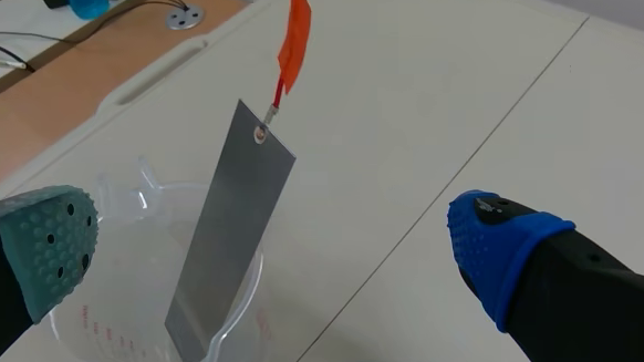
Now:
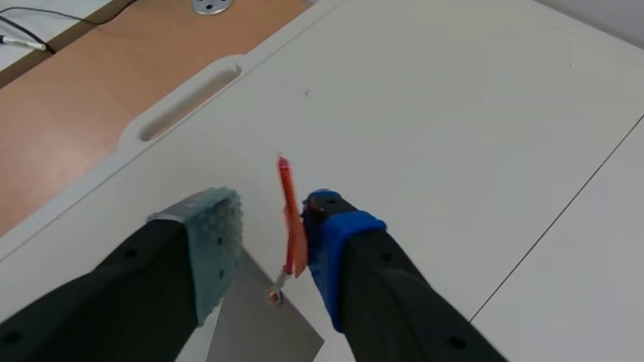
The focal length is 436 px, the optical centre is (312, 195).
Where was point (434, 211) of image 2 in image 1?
[384, 142]
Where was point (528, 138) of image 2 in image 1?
[465, 79]
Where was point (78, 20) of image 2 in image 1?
[56, 40]
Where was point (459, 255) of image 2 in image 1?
[408, 174]
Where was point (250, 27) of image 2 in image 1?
hidden
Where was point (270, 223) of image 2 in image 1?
hidden
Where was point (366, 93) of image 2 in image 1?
[321, 54]
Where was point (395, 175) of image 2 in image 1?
[348, 116]
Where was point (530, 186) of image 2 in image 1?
[468, 115]
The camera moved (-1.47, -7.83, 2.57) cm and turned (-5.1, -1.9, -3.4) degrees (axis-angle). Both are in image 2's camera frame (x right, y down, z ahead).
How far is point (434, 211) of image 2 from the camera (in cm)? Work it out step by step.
In image 1: (384, 142)
Lens distortion: small
Corrected for the turn = (384, 142) rotated by (5.1, 1.9, 3.4) degrees = (404, 107)
Parallax in y = 107 - 211 = -104 px
Pixels from centre = 107 - 195 = -88 px
Depth = (focal length * move down - pixels from centre * move ahead) / parallax = (436 * (-7.83) - (-88) * 2.57) / (-104) = (-3413.88 - (-226.16)) / (-104) = -3187.72 / (-104) = 30.7 cm
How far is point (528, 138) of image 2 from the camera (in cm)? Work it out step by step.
In image 1: (465, 79)
Lens distortion: small
Corrected for the turn = (465, 79) rotated by (5.1, 1.9, 3.4) degrees = (494, 45)
Parallax in y = 45 - 138 = -93 px
Pixels from centre = 45 - 195 = -150 px
Depth = (focal length * move down - pixels from centre * move ahead) / parallax = (436 * (-7.83) - (-150) * 2.57) / (-93) = (-3413.88 - (-385.5)) / (-93) = -3028.38 / (-93) = 32.6 cm
